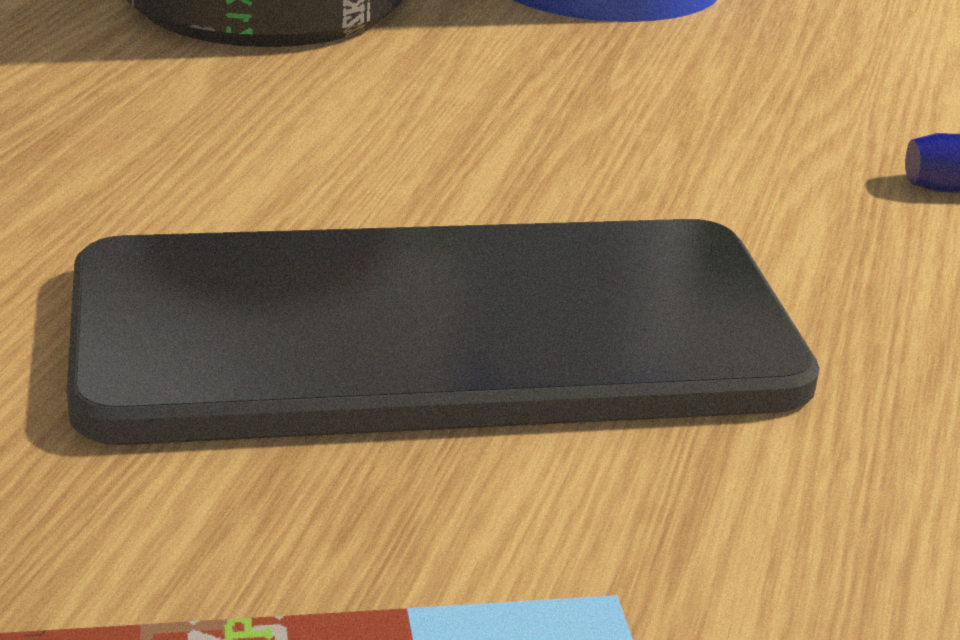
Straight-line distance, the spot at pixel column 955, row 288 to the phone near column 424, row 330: 12.5 cm.
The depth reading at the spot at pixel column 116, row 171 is 41.5 cm.
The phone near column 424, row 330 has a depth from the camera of 34.4 cm.
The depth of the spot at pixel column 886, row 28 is 52.9 cm.
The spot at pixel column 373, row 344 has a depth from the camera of 33.8 cm.
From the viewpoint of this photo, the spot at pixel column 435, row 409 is 32.4 cm away.
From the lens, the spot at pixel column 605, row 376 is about 33.3 cm away.
